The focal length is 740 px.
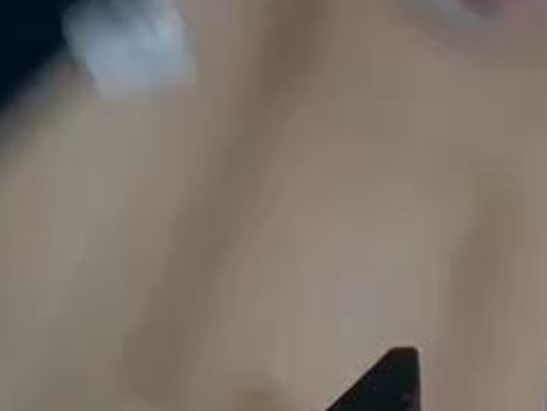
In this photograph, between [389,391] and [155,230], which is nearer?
[389,391]

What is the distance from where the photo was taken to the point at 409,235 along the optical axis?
14.80 inches

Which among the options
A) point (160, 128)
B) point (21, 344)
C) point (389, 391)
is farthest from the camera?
point (160, 128)

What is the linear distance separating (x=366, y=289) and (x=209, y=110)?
0.12 meters

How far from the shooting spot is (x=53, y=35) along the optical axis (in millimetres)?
382

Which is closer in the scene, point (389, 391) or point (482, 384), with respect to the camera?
point (389, 391)

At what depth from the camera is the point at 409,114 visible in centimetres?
39.3

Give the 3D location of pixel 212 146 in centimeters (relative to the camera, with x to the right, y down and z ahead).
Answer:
(-2.8, -2.9, 38.1)

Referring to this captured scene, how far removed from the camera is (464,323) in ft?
1.20

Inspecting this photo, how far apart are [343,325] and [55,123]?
0.551ft

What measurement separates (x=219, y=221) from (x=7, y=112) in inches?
4.29

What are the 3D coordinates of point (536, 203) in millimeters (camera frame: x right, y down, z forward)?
(143, -2, 385)

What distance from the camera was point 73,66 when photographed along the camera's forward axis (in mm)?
386

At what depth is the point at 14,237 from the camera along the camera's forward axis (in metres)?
0.36

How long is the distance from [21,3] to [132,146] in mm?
82

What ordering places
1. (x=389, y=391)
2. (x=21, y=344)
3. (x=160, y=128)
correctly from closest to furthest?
(x=389, y=391)
(x=21, y=344)
(x=160, y=128)

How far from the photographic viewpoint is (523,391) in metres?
0.36

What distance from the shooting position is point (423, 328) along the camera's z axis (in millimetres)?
363

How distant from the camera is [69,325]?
1.165 ft

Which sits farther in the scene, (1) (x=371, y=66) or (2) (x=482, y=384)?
(1) (x=371, y=66)

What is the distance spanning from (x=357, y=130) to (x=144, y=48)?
0.371ft

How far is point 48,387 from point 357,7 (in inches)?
9.66

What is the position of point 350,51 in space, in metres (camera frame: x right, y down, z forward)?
(0.043, -0.082, 0.400)
